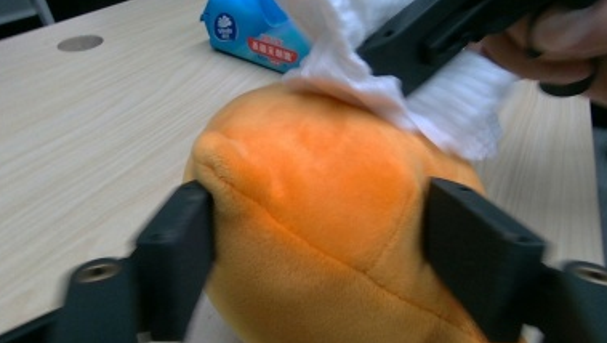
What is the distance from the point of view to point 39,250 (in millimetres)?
185

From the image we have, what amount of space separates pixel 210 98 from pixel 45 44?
0.793 feet

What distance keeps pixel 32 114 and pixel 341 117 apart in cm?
30.1

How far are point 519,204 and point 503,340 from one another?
0.19 meters

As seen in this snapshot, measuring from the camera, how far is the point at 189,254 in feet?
0.23

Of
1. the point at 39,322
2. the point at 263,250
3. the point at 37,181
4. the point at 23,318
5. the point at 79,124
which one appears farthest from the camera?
the point at 79,124

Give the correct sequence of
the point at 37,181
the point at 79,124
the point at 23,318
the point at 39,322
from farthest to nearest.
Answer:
the point at 79,124, the point at 37,181, the point at 23,318, the point at 39,322

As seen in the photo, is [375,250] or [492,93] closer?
[375,250]

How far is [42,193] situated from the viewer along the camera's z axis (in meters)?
0.22

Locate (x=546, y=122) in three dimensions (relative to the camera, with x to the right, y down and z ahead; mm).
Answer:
(209, -42, 306)

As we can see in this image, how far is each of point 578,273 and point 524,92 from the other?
0.34m

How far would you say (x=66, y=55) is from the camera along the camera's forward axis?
14.50 inches

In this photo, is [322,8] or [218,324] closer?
[322,8]

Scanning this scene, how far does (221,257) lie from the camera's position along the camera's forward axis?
8.7cm

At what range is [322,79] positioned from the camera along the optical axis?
0.10 metres

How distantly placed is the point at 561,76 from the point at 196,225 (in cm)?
17.8

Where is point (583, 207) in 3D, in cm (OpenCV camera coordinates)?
(18.2, 2.4, 23.1)

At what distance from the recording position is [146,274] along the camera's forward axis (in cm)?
6.2

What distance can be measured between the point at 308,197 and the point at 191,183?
31 millimetres

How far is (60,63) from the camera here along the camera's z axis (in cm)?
35.5

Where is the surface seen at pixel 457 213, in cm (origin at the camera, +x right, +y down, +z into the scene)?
(3.4, 1.0, 7.9)

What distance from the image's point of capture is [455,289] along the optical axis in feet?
0.26

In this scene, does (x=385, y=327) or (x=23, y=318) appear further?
(x=23, y=318)
